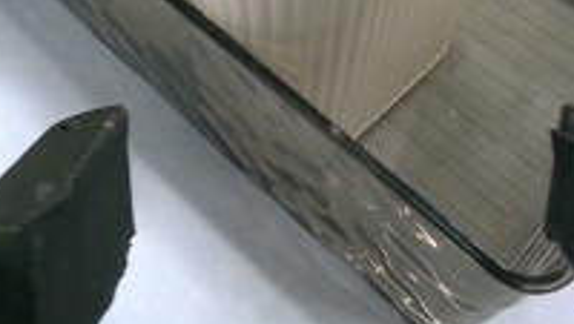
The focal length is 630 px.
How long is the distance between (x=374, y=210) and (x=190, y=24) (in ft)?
0.20

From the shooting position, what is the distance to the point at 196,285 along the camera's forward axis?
19.5 cm

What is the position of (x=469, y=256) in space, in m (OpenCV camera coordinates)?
(0.035, 0.018, 0.120)

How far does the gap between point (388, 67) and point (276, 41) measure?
0.177 ft

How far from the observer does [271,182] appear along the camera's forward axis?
191 millimetres

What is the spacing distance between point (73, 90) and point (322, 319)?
4.66 inches

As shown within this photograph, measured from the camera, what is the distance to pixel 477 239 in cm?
20.0

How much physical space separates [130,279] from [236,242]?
0.03 meters

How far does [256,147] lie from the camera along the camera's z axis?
179 millimetres

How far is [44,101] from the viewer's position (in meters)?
0.22

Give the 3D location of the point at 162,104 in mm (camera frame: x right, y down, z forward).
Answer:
(-44, -21, 220)

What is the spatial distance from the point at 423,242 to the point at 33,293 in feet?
0.28

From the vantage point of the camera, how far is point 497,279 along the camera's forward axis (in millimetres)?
118

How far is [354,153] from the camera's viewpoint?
0.423 ft

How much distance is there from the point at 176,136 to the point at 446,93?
9.6 centimetres

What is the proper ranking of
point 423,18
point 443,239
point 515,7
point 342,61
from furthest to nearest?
point 515,7 > point 423,18 > point 342,61 > point 443,239

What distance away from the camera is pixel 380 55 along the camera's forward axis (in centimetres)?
16.9

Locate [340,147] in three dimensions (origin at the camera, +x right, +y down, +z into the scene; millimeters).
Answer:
(11, -3, 131)

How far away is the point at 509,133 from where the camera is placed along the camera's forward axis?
0.22 metres

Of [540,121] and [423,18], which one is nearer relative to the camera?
[423,18]

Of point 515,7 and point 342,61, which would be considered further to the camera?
point 515,7

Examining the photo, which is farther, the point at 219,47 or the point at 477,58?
the point at 477,58

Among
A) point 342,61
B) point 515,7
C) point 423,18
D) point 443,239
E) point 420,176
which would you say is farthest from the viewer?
point 515,7
